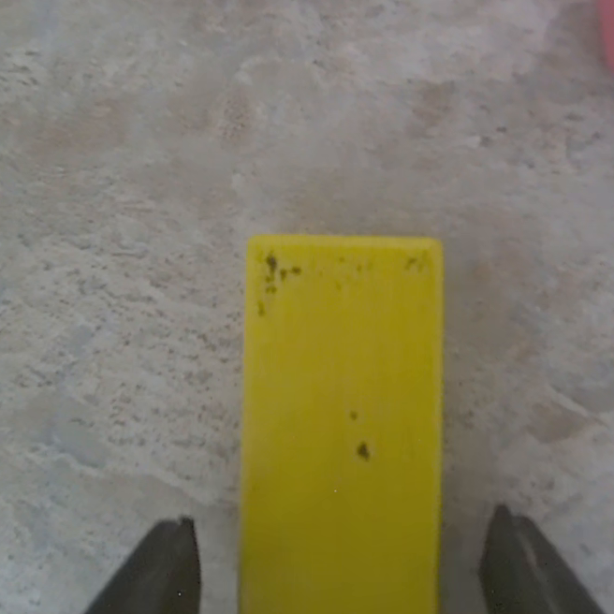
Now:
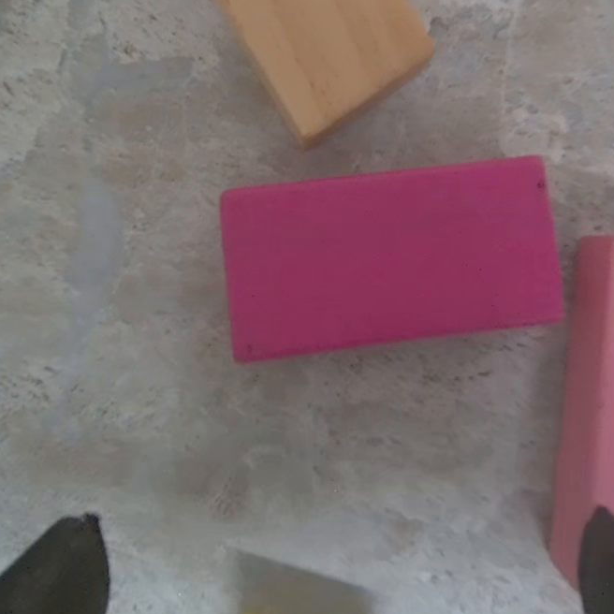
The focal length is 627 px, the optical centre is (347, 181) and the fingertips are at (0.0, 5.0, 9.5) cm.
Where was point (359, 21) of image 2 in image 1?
out of view
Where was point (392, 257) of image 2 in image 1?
out of view
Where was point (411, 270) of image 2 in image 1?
out of view
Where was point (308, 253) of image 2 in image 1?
out of view
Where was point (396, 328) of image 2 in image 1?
out of view
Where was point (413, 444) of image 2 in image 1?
out of view
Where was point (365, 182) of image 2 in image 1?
out of view
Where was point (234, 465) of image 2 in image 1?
[229, 87]
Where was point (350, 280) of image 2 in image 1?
out of view
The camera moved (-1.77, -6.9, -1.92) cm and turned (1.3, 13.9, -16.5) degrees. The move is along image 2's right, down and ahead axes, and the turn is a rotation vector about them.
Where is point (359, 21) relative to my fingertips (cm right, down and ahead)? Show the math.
In image 1: out of view, so can't triangulate
Depth by eye ≈ 11.0 cm
Right of the camera ≈ 0.2 cm
Down from the camera ≈ -2.6 cm
From the fingertips = (right, down, depth) - fingertips = (0.2, -2.6, 11.0) - (0.0, 5.0, 9.5) = (0.2, -7.6, 1.5) cm
If I closed now, would that point be between the fingertips? no
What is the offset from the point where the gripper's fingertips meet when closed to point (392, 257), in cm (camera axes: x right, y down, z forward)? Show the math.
In image 1: out of view, so can't triangulate
Depth by eye ≈ 10.6 cm
Right of the camera = (x - centre x) × depth / focal length = (392 - 347) × 10.6 / 627 = 0.8 cm
Down from the camera = (y - centre y) × depth / focal length = (257 - 181) × 10.6 / 627 = 1.3 cm
From the fingertips = (right, down, depth) - fingertips = (0.8, 1.3, 10.6) - (0.0, 5.0, 9.5) = (0.8, -3.7, 1.1) cm
If I closed now, would that point be between the fingertips? no
